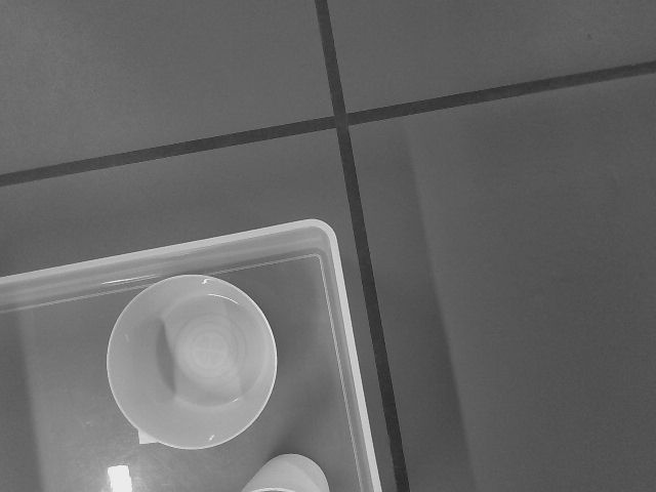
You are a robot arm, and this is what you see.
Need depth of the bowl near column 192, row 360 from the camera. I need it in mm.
369 mm
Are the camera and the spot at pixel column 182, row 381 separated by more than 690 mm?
No
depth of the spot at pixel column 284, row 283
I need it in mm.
371 mm
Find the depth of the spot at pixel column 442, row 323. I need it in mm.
366 mm
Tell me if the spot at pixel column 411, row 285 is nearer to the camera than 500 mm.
Yes
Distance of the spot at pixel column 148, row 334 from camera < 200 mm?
No
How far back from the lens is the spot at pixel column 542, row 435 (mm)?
359 mm
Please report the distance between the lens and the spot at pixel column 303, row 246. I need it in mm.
365 mm
